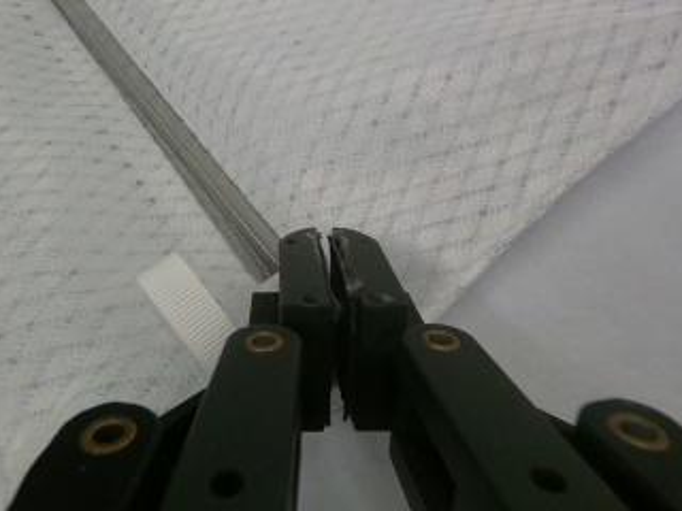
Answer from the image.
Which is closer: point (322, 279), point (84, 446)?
point (84, 446)
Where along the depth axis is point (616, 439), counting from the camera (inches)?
2.2 in
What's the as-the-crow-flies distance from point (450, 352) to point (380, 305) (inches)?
0.5 in
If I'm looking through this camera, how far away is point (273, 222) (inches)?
4.2 in
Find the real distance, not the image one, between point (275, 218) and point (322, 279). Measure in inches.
1.3 in
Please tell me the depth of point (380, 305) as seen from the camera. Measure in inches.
2.8 in
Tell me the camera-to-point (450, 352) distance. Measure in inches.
2.6 in
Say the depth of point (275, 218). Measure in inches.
4.3 in
